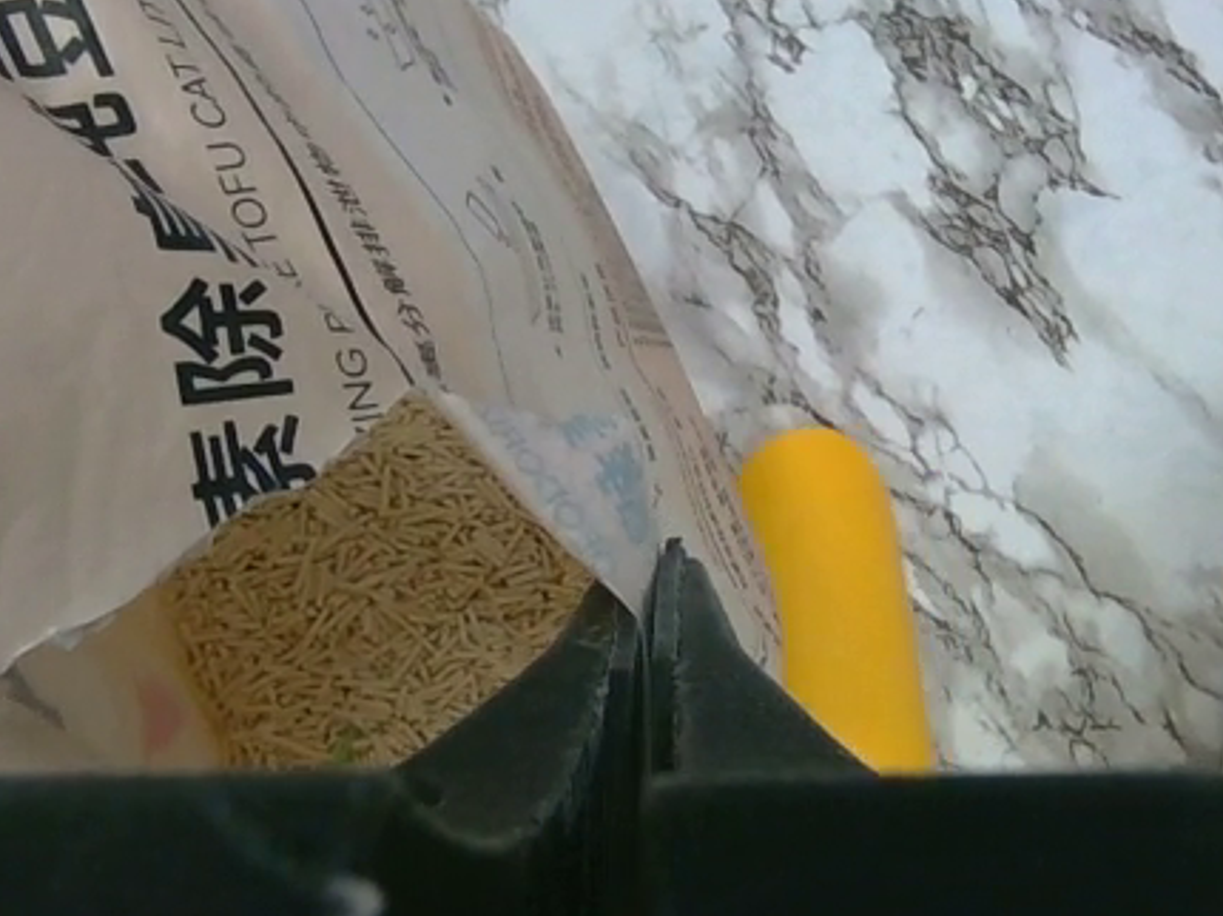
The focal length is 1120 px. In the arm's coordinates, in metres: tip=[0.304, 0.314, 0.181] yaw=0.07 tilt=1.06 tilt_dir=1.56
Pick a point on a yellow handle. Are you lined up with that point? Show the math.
Yellow handle: pixel (820, 513)
Where the gripper would land if it went straight down: (590, 617)
Error right in the image ≈ 0.058 m
Error up in the image ≈ 0.026 m
Image right, in the arm's axes = (cos(yaw), sin(yaw)) = (cos(0.07), sin(0.07)) = (0.998, 0.070)
Image up, in the arm's axes = (-sin(yaw), cos(yaw)) = (-0.070, 0.998)
Move = error right × image right + error up × image up = 0.058 × (0.998, 0.070) + 0.026 × (-0.070, 0.998) = (0.056, 0.030) m
Goal = tip + move = (0.304, 0.314) + (0.056, 0.030) = (0.360, 0.344) m
Length of the move = √(0.056² + 0.030²) = 0.064 m
Lined up (within 0.02 m)? 0.064 ≥ 0.02, so no
